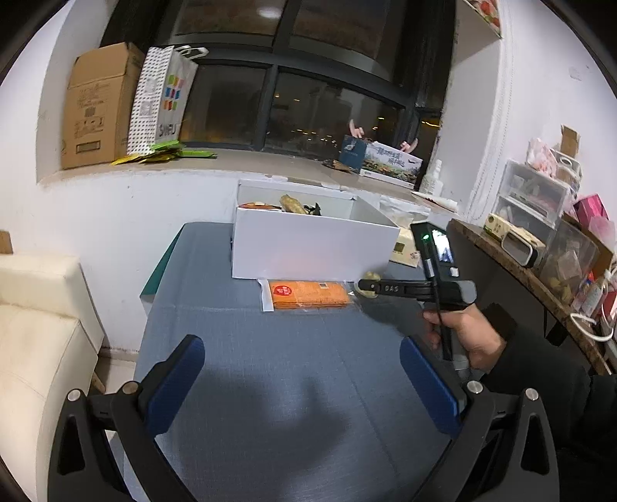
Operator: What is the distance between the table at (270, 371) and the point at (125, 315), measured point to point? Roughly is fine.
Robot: 67 cm
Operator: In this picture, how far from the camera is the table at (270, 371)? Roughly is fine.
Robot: 25 cm
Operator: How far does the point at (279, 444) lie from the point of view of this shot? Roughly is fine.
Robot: 18 cm
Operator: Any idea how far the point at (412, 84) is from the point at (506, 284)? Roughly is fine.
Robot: 117 cm
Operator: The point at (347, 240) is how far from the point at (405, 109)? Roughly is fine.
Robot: 108 cm
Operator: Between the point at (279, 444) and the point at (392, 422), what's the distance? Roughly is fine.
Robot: 13 cm
